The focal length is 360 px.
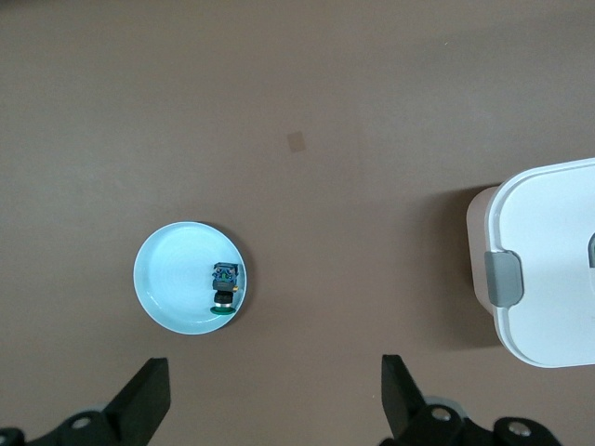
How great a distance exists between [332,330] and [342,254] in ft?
0.41

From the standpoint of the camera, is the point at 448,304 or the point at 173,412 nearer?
the point at 448,304

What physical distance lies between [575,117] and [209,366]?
2.263 feet

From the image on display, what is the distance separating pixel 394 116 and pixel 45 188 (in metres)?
0.58

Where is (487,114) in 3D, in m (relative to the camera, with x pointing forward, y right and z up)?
(0.537, 0.281, 0.169)

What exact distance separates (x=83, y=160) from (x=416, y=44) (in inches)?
21.83

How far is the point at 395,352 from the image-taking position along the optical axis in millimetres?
581

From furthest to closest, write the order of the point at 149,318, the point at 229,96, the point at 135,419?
the point at 149,318 > the point at 229,96 > the point at 135,419

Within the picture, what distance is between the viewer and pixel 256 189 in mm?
570

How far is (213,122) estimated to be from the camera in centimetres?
56.4

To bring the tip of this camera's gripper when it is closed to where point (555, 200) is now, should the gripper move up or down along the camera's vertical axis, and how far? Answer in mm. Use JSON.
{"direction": "up", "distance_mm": 92}

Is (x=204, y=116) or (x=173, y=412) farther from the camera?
(x=173, y=412)

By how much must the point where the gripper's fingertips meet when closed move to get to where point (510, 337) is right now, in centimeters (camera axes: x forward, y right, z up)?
(24.9, 25.4, -6.6)

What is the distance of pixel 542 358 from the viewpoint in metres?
0.41

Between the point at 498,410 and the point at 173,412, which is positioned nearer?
the point at 498,410

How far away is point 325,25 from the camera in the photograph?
540 millimetres

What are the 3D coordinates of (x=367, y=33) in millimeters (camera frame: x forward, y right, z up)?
(537, 101, 290)

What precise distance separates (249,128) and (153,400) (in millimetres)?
481

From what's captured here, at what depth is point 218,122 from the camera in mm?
564

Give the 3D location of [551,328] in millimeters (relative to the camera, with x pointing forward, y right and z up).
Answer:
(408, 287, -116)

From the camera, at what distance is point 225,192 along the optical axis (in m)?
0.57

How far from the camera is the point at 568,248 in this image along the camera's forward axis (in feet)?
1.31

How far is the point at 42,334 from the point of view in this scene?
61.8cm

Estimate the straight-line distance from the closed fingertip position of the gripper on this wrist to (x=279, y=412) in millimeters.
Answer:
505

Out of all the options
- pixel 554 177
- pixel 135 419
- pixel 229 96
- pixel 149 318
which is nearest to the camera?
pixel 135 419

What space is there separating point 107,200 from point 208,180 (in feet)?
0.57

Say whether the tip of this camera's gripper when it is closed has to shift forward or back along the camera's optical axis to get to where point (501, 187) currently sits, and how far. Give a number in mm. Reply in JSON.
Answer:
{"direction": "forward", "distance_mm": 245}
